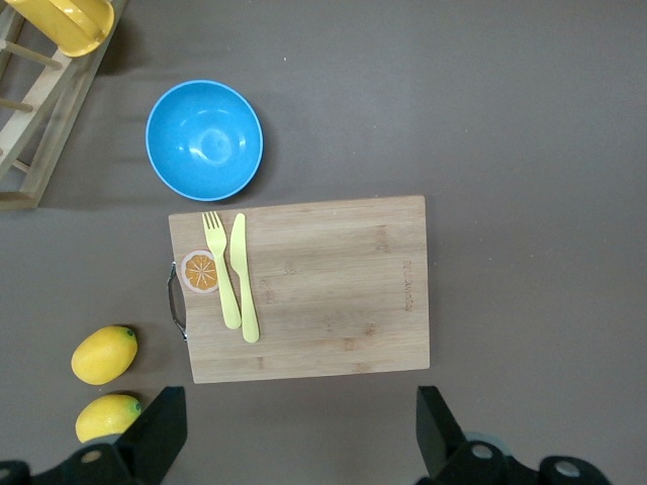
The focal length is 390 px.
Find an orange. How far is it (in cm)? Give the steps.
Position in the image: (198, 273)
Endpoints: (198, 250), (198, 292)
Size in the image = 292 - 250 = 42 px
True size ≈ 5.7 cm
Distance = focal length · true size / size in the image = 390 · 5.7 / 42 = 52.9 cm
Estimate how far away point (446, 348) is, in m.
0.54
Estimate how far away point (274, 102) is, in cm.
48.8
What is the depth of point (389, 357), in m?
0.53
